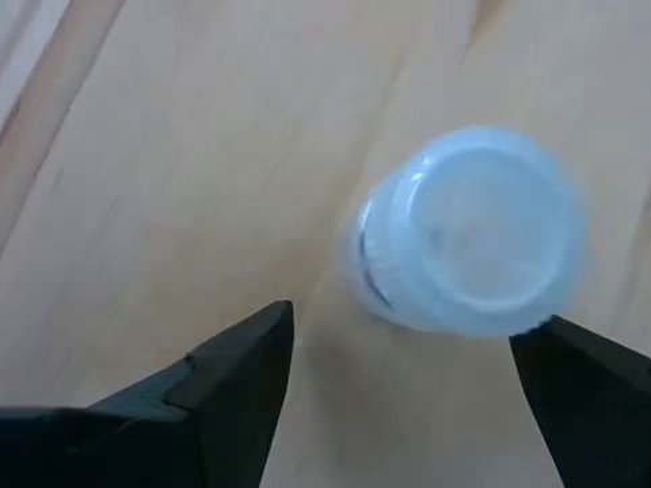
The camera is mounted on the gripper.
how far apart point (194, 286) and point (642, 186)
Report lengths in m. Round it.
It's about 0.15 m.
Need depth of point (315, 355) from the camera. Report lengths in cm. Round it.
About 12 cm.
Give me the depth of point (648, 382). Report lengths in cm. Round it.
Around 6 cm.
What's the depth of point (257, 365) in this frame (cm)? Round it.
8 cm from the camera.
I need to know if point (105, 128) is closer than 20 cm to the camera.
Yes.
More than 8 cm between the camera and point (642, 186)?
Yes.
